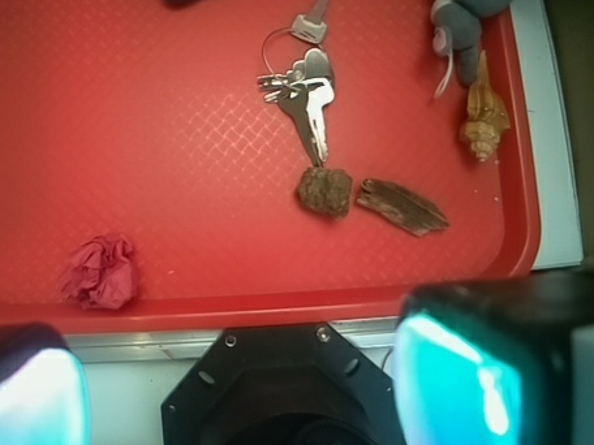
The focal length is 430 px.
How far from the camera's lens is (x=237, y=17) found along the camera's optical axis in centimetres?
30.3

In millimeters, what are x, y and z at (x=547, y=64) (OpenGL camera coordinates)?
(198, 123, -340)

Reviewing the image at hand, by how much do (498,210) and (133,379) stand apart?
0.934 ft

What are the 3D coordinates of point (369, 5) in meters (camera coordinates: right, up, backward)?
(0.055, 0.162, -0.317)

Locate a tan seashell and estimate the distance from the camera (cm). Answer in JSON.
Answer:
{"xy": [486, 115], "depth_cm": 29.4}

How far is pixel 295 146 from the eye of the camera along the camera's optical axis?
0.30m

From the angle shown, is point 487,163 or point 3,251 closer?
point 3,251

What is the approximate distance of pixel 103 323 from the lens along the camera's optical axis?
0.898 ft

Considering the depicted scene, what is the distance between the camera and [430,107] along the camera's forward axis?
0.32 meters

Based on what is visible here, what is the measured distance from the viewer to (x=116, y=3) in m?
0.29

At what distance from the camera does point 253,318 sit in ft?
0.94

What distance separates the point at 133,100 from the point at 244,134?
83 mm

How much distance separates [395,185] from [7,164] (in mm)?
272

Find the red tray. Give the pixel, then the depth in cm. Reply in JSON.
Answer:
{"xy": [85, 115], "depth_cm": 28.7}

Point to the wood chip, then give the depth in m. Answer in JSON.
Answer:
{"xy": [401, 207], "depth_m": 0.297}

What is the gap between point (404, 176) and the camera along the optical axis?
316mm

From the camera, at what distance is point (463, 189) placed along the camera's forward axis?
1.051 feet

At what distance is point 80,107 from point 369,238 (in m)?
0.23
